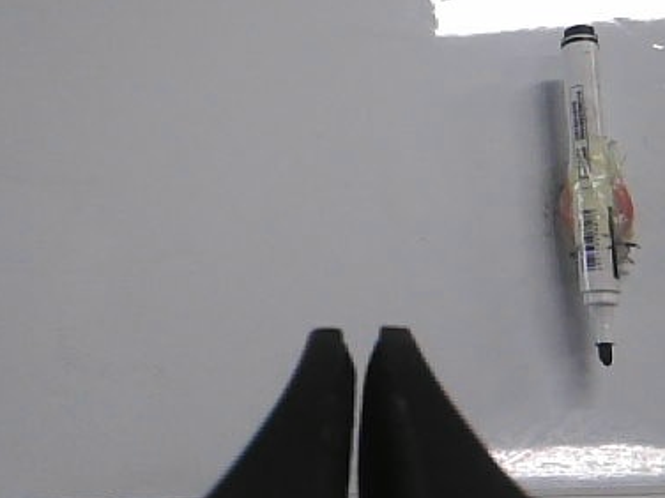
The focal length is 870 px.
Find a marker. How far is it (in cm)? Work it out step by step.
Location: (596, 209)
Edge pixels: (589, 26), (603, 362)
Apparent size = √((603 - 589)² + (362 - 26)²) = 336 px
Actual size ≈ 14.2 cm
Distance = focal length · actual size / apparent size = 870 · 14.2 / 336 = 36.8 cm
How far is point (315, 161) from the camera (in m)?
0.371
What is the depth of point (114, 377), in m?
0.345
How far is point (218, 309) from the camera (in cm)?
35.2
